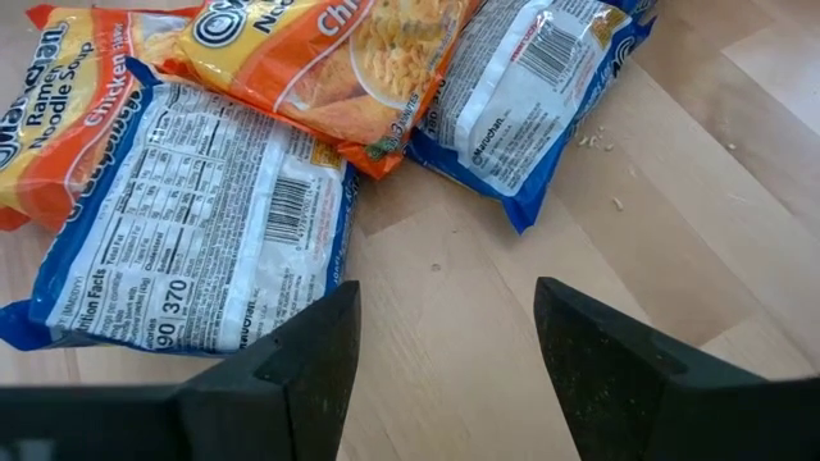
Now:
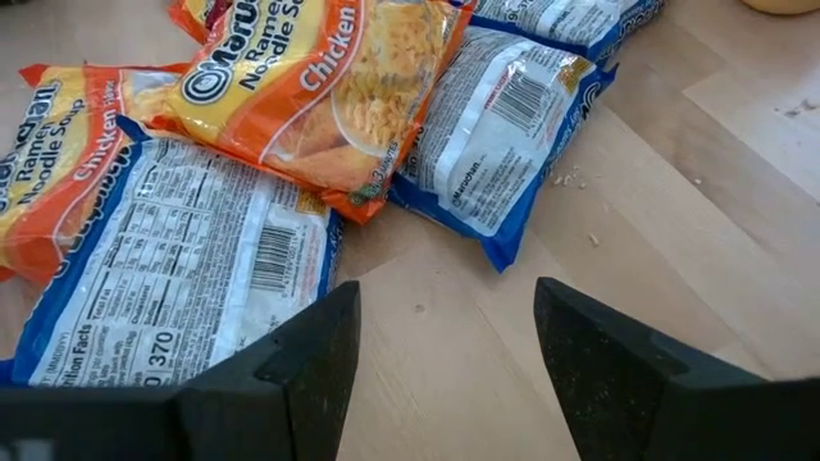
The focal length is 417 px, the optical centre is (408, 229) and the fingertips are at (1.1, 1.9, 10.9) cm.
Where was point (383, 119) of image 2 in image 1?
[404, 69]
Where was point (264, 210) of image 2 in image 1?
[278, 161]
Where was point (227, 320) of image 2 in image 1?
[240, 271]
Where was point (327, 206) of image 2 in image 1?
[343, 159]
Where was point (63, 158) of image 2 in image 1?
[73, 103]
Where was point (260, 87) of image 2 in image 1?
[276, 30]
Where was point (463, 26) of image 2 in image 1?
out of view
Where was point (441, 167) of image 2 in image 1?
[462, 122]
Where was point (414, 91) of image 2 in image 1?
[437, 40]
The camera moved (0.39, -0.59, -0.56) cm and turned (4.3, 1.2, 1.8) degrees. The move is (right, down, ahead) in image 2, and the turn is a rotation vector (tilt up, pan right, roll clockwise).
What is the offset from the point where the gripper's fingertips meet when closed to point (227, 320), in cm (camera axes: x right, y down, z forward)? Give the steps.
Match in image 1: (240, 271)
Lens distortion: small, but the parallax is too slight for a reliable depth
Estimated depth ≈ 16.5 cm
Right of the camera = (x − centre x) × depth ÷ focal length = (227 − 408) × 16.5 ÷ 417 = -7.2 cm
Down from the camera = (y − centre y) × depth ÷ focal length = (320 − 229) × 16.5 ÷ 417 = 3.6 cm
Offset = (right, down, depth) − fingertips = (-7.2, 3.6, 16.5) − (1.1, 1.9, 10.9) = (-8.3, 1.7, 5.6) cm
Between the fingers? no
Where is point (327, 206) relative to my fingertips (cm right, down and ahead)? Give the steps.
Match in image 1: (343, 159)
Lens distortion: small, but the parallax is too slight for a reliable depth
Estimated depth ≈ 20.1 cm
Right of the camera = (x − centre x) × depth ÷ focal length = (327 − 408) × 20.1 ÷ 417 = -3.9 cm
Down from the camera = (y − centre y) × depth ÷ focal length = (206 − 229) × 20.1 ÷ 417 = -1.1 cm
Offset = (right, down, depth) − fingertips = (-3.9, -1.1, 20.1) − (1.1, 1.9, 10.9) = (-5.0, -3.0, 9.2) cm
Between the fingers? no
